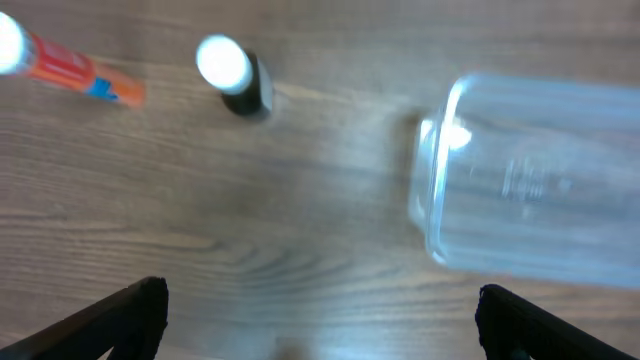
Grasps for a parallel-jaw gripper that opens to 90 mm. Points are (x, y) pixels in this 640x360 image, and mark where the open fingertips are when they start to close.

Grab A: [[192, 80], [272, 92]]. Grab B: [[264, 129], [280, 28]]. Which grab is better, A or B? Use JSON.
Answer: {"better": "A", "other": "slips"}

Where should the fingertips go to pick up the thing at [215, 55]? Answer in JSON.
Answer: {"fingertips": [[198, 81], [271, 77]]}

